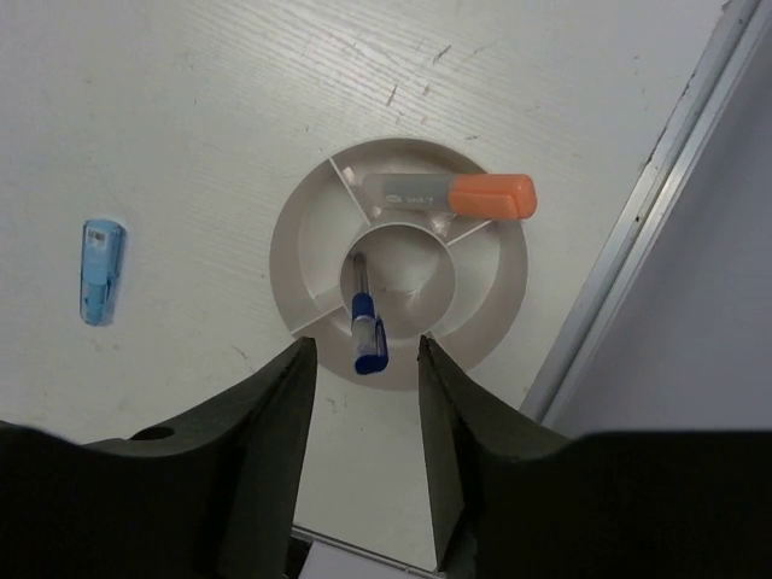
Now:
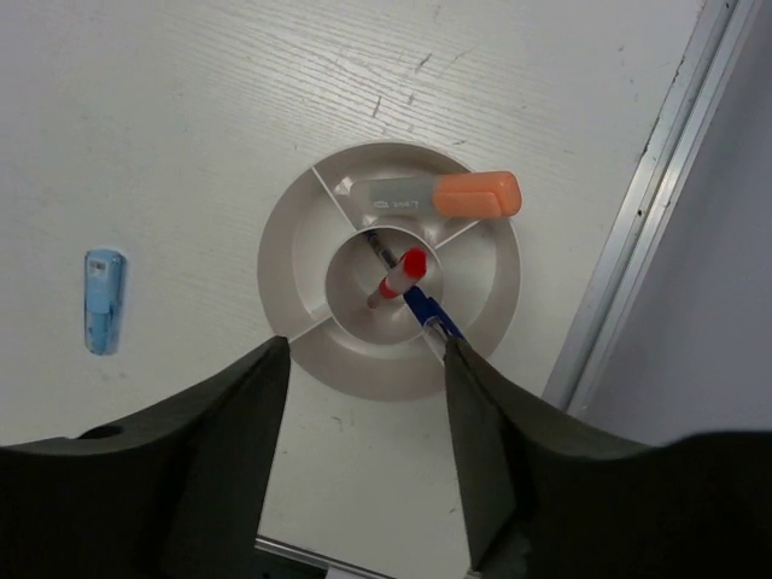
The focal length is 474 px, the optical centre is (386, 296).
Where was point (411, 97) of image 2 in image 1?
[427, 88]
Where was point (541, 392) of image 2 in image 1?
[527, 386]
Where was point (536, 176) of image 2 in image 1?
[543, 177]
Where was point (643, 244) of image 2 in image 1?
[638, 249]
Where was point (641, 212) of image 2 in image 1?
[638, 219]
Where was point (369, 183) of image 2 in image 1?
[384, 177]
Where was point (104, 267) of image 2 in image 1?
[103, 237]
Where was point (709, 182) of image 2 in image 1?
[706, 195]
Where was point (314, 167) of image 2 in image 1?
[331, 158]
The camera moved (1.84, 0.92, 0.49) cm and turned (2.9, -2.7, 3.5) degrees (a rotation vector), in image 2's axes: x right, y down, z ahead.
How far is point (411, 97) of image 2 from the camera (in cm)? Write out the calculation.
Match in image 1: (427, 88)
Lens distortion: small
Corrected for the turn = (427, 88) rotated by (-2.9, 2.7, -3.5) degrees = (437, 112)
Disparity in x = 437 - 411 = 26 px
Pixels from centre = 437 - 386 = 51 px
Depth = (focal length * move right - pixels from centre * move ahead) / disparity = (474 * 1.84 - 51 * 0.49) / 26 = (872.16 - 24.99) / 26 = 847.17 / 26 = 32.6 cm
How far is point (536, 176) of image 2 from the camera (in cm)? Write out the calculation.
Match in image 1: (543, 177)
Lens distortion: small
Corrected for the turn = (543, 177) rotated by (-2.9, 2.7, -3.5) degrees = (559, 190)
Disparity in x = 559 - 536 = 23 px
Pixels from centre = 559 - 386 = 173 px
Depth = (focal length * move right - pixels from centre * move ahead) / disparity = (474 * 1.84 - 173 * 0.49) / 23 = (872.16 - 84.77) / 23 = 787.39 / 23 = 34.2 cm
